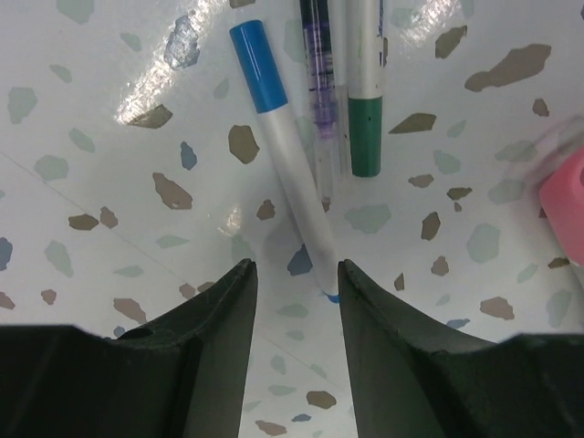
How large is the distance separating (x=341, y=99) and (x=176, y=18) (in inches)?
2.64

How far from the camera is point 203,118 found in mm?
144

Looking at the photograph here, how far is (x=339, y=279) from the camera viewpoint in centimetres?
14.1

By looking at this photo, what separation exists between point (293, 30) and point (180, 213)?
0.089 meters

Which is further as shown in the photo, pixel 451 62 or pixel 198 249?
pixel 198 249

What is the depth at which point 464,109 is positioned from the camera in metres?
0.141

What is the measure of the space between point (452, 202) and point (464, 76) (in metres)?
0.052

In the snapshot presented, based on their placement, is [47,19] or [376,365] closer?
[376,365]

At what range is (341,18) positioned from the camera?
0.128 meters

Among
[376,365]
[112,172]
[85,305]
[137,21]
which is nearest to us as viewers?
[376,365]

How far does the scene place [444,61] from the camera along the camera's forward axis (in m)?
0.134

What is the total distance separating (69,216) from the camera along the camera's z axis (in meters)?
0.163

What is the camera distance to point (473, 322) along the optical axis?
18.6cm

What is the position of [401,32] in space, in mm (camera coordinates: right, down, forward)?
(38, -70, 130)

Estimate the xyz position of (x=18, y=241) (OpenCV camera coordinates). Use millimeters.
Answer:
(-134, 8, 169)

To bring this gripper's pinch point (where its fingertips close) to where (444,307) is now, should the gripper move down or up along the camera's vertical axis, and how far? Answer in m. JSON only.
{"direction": "down", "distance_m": 0.024}

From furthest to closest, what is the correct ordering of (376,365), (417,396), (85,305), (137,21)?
(85,305), (137,21), (376,365), (417,396)

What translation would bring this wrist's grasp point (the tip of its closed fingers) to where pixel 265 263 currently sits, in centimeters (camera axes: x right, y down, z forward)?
(-1.5, 0.1, 2.3)

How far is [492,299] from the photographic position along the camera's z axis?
0.590 feet

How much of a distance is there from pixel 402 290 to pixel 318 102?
3.94 inches

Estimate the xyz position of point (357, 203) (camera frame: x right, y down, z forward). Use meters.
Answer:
(0.026, -0.009, 0.159)

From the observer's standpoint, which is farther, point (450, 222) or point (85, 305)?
point (85, 305)

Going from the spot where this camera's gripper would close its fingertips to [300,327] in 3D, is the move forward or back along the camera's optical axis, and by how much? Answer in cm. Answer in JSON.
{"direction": "forward", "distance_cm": 4.0}

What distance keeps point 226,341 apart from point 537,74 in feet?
0.481

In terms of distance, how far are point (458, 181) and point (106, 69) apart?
0.150 m

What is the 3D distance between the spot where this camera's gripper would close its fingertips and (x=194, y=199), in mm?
54

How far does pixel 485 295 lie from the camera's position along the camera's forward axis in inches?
7.04
